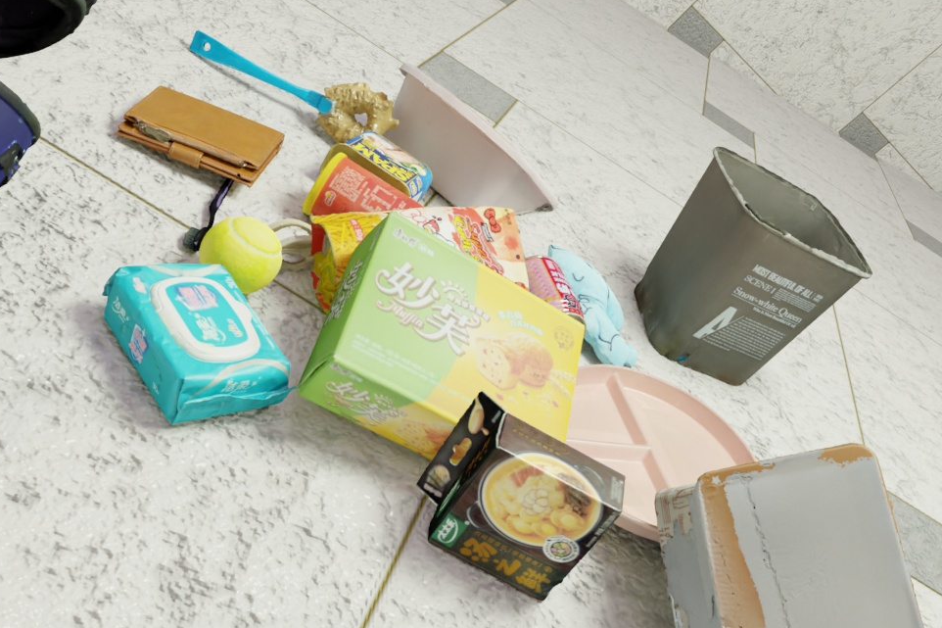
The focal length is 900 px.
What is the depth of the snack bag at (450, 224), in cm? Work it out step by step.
Edges: (312, 265), (521, 241)
Real span across the view ≈ 19.7 cm
Span in the image = sqrt((521 - 312)^2 + (265 - 241)^2) = 210 px
Depth = focal length * real span / span in the image = 900 * 19.7 / 210 = 84.4 cm
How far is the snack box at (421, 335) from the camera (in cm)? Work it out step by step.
Edges: (334, 297), (571, 413)
Real span across the view ≈ 21.7 cm
Span in the image = sqrt((571 - 334)^2 + (413 - 297)^2) = 264 px
Depth = focal length * real span / span in the image = 900 * 21.7 / 264 = 74.0 cm
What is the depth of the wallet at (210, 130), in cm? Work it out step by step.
Edges: (131, 107), (269, 163)
Real span across the view ≈ 14.7 cm
Span in the image = sqrt((269 - 131)^2 + (163 - 107)^2) = 149 px
Depth = focal length * real span / span in the image = 900 * 14.7 / 149 = 88.8 cm
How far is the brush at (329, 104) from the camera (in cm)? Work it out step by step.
Edges: (191, 51), (394, 117)
Real span across the view ≈ 24.7 cm
Span in the image = sqrt((394 - 191)^2 + (117 - 51)^2) = 213 px
Depth = focal length * real span / span in the image = 900 * 24.7 / 213 = 104.4 cm
